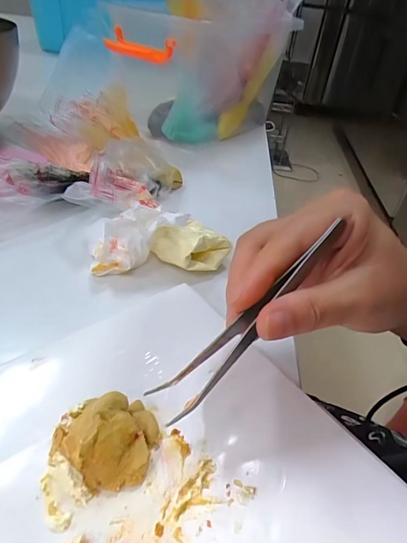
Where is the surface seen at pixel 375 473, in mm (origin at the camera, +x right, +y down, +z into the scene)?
(84, 99, 179)

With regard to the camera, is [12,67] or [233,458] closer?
[233,458]

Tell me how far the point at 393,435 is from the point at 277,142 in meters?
2.331

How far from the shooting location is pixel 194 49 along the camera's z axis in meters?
0.456

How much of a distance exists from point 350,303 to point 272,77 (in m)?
0.533

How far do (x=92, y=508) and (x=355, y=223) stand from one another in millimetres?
172

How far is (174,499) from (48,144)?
1.480 ft

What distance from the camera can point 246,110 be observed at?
59.9 cm

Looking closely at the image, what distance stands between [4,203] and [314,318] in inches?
11.27

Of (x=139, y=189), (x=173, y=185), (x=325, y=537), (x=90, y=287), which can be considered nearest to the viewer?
(x=325, y=537)

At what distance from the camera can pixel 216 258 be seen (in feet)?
1.027

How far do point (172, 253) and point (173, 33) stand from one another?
304mm

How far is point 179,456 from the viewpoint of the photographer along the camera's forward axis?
176 mm

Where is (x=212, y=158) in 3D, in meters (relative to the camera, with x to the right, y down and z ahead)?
(0.013, -0.161, 0.521)

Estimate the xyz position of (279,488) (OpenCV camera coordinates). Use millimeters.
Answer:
(35, 100, 169)

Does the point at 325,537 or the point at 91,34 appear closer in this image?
the point at 325,537

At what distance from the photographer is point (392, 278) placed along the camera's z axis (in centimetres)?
17.1

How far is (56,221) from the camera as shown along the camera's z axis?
13.75 inches

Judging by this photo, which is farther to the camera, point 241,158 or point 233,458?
point 241,158

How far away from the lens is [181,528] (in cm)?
15.3

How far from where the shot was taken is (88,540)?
147mm

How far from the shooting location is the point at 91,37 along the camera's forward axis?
481mm

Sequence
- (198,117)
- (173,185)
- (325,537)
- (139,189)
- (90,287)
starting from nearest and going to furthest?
(325,537), (90,287), (139,189), (173,185), (198,117)
